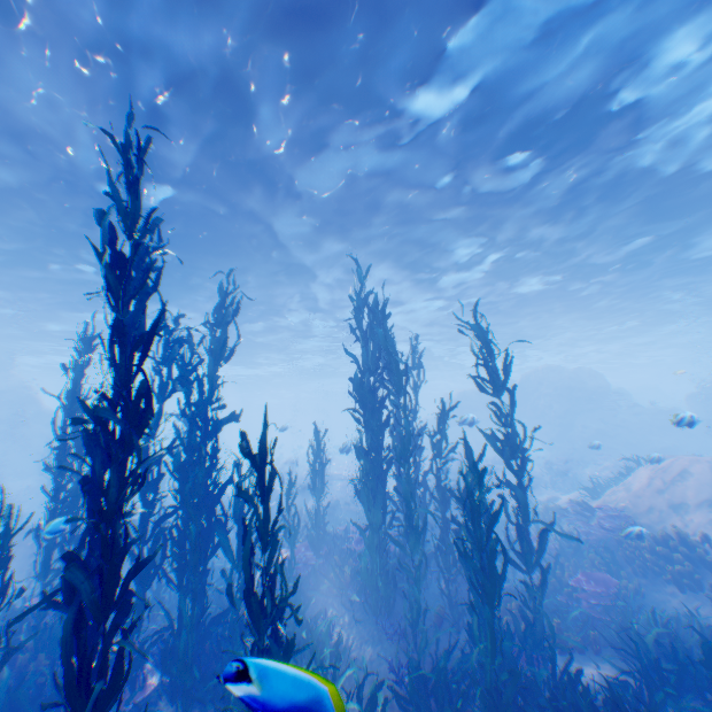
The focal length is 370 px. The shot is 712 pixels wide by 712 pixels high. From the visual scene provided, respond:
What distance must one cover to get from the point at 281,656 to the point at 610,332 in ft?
125

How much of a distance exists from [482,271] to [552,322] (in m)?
13.5

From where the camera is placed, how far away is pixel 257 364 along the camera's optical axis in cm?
3977

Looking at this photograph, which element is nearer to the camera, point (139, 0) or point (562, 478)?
point (139, 0)

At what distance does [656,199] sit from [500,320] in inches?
583

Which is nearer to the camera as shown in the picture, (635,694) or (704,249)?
(635,694)

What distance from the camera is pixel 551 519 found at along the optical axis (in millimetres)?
15139

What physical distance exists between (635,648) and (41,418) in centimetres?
3512

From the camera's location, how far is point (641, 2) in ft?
23.4

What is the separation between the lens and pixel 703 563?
932cm

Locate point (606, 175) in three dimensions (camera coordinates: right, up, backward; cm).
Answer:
(830, 600, -1210)

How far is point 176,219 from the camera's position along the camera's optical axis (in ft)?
43.8

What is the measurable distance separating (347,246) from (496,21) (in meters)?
9.32

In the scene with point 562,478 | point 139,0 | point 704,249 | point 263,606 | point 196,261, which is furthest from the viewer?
point 562,478

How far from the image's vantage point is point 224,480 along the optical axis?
313 inches

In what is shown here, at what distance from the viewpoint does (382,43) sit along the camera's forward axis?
762 cm

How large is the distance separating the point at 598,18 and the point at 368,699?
13.3m

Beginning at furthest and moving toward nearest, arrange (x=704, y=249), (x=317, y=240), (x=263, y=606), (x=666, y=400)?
(x=666, y=400) > (x=704, y=249) > (x=317, y=240) > (x=263, y=606)

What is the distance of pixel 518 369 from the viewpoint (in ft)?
170

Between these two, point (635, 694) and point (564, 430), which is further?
point (564, 430)

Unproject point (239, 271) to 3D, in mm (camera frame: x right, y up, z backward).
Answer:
(-5633, 4098, -17695)

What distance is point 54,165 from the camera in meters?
10.5

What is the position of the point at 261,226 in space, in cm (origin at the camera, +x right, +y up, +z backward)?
(-364, 498, -1406)
